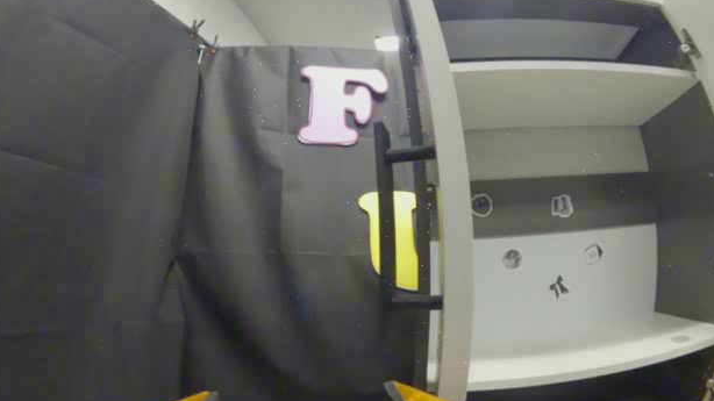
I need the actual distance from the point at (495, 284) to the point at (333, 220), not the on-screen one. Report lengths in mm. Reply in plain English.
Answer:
The actual distance between the point at (495, 284) and the point at (333, 220) is close to 480 millimetres.
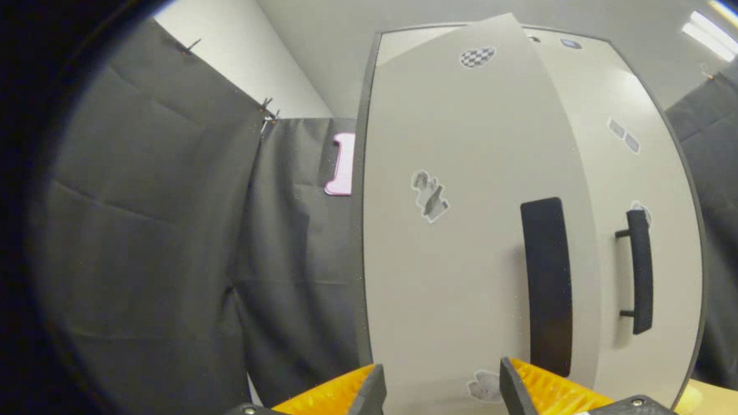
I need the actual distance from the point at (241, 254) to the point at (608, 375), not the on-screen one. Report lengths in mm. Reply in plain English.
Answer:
The actual distance between the point at (241, 254) and the point at (608, 375) is close to 1057 millimetres.
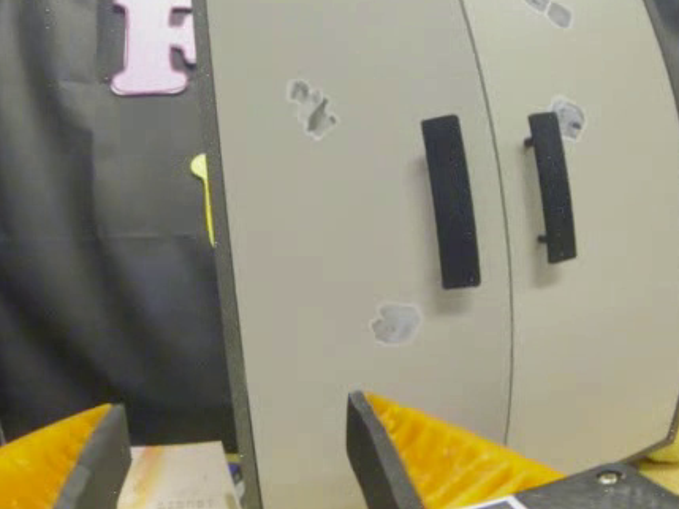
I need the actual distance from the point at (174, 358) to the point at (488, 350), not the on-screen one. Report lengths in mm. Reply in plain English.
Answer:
The actual distance between the point at (174, 358) and the point at (488, 350) is close to 712 millimetres.
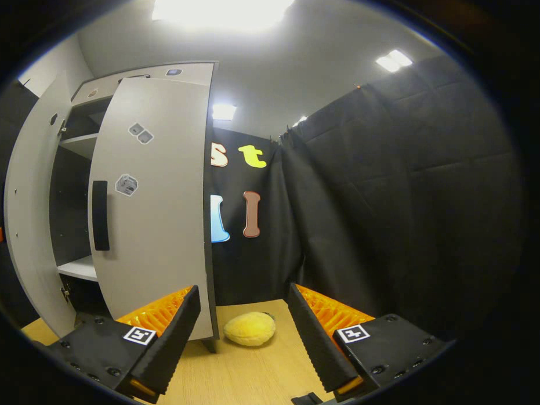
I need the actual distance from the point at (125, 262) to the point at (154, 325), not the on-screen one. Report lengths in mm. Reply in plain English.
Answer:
The actual distance between the point at (125, 262) and the point at (154, 325) is close to 335 millimetres.
